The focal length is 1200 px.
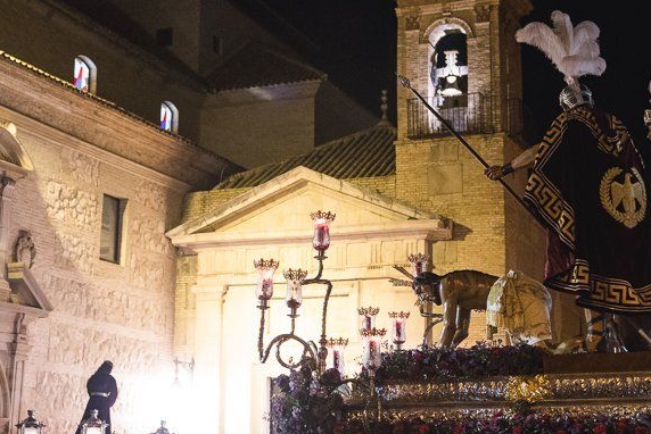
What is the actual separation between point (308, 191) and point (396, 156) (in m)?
2.10

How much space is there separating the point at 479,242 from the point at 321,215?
11796 mm

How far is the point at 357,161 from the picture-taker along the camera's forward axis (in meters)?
27.3

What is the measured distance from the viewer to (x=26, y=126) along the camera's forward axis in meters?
22.4

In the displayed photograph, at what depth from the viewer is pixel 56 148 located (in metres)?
23.3

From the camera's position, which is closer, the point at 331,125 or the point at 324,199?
the point at 324,199

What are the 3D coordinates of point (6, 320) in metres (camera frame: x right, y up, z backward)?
(-5.57, -1.82, -20.83)

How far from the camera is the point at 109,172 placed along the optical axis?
24.9 metres

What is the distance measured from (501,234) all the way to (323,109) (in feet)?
30.4

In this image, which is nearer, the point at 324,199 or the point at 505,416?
the point at 505,416

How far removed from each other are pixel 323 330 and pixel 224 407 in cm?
1333

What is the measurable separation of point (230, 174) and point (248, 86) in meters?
3.32

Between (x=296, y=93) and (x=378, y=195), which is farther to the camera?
(x=296, y=93)

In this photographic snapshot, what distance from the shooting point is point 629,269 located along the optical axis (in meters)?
10.9

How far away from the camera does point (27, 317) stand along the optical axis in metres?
21.3

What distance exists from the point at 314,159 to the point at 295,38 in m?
10.1

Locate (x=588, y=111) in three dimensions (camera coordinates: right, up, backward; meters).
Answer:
(2.46, 0.98, -11.24)

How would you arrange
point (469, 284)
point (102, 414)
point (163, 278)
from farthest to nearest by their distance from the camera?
1. point (163, 278)
2. point (102, 414)
3. point (469, 284)

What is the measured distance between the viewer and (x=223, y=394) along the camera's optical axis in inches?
999

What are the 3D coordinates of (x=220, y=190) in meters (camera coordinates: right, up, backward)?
(-2.38, 0.60, -27.07)

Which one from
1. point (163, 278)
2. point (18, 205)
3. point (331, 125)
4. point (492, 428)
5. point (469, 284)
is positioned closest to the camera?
point (492, 428)

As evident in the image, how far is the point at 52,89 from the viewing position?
22.8m

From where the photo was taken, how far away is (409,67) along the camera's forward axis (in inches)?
1010
